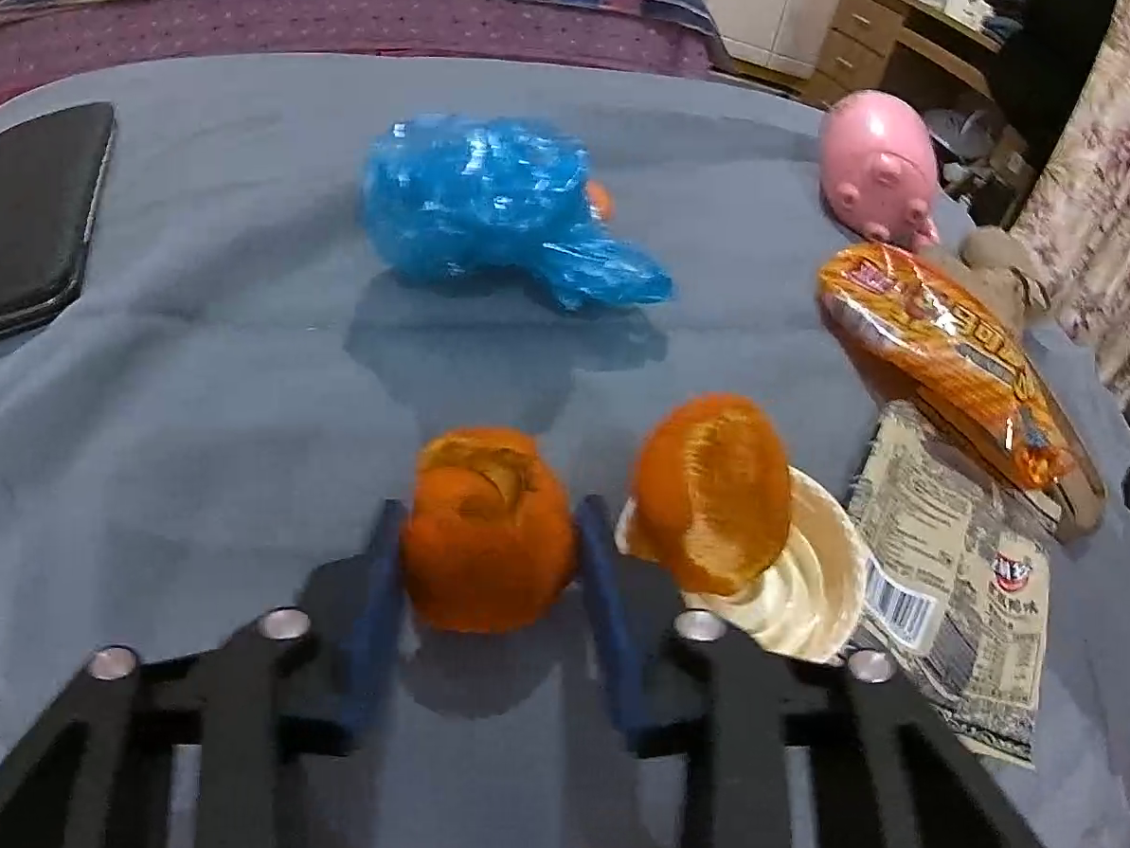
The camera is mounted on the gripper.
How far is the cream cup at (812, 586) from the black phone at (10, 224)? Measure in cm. approx. 28.8 cm
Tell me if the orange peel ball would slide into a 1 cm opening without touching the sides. no
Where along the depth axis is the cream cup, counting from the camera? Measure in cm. approx. 11.5 cm
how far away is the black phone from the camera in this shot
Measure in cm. approx. 16.6 cm
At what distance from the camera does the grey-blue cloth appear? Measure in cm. approx. 12.3 cm
